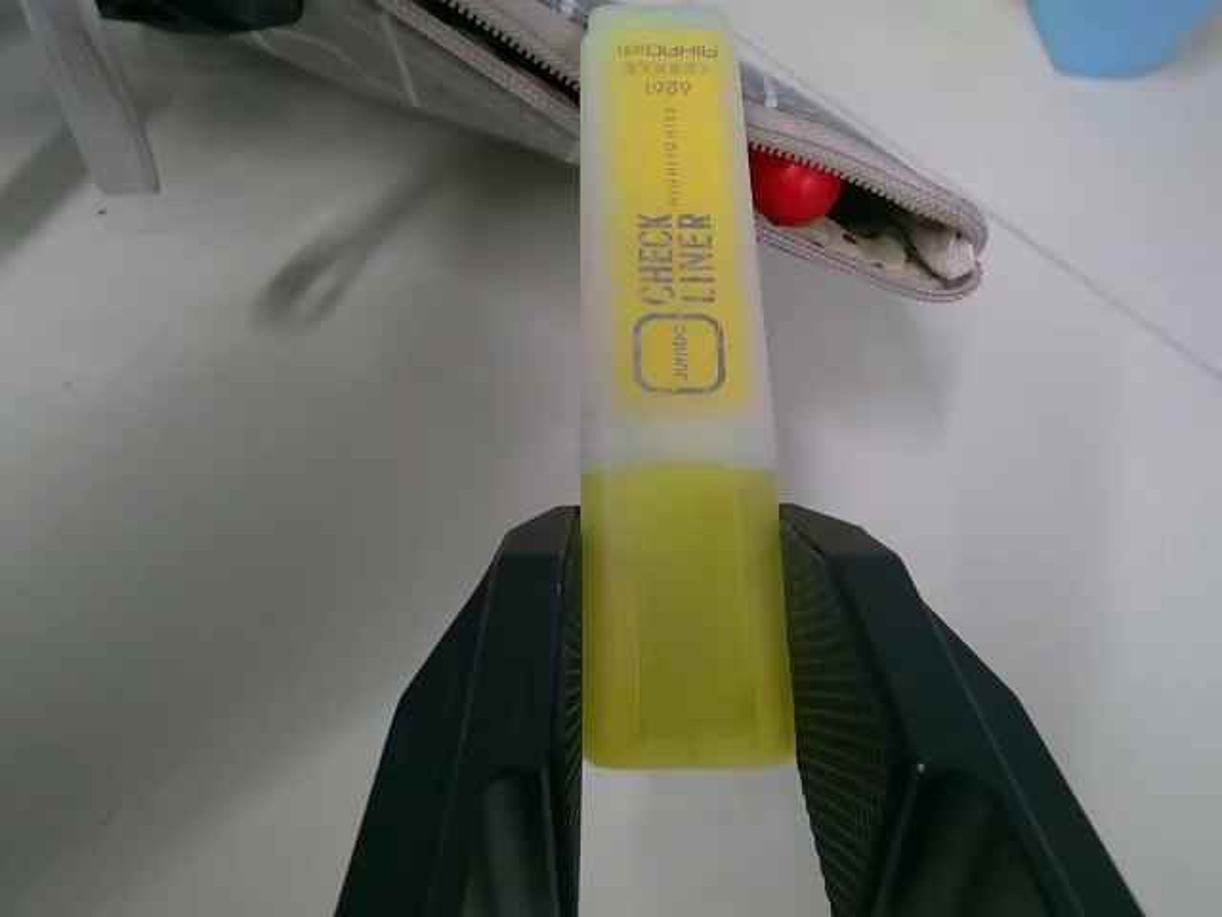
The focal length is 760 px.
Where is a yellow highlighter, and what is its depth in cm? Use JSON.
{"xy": [684, 663], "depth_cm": 8.6}
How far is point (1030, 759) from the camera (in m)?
0.060
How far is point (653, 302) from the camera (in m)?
0.102
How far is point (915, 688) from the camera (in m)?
0.063
